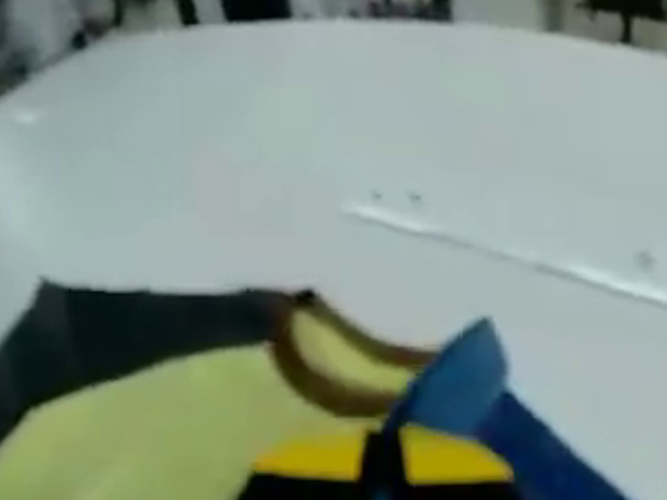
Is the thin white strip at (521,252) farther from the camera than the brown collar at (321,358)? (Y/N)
Y
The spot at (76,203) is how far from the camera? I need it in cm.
52.0 centimeters
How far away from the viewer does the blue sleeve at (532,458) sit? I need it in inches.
8.2 inches
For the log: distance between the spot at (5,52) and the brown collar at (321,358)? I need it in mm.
5983 millimeters
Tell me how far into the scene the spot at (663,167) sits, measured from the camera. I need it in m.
0.376 meters
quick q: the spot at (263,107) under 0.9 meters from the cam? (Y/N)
Y
